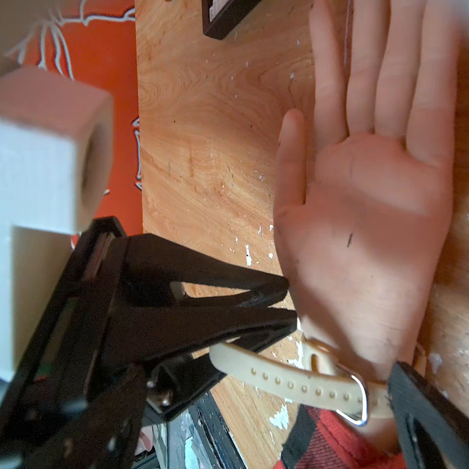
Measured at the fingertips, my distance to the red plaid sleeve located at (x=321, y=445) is 0.05 m.
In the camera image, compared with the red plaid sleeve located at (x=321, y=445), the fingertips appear higher.
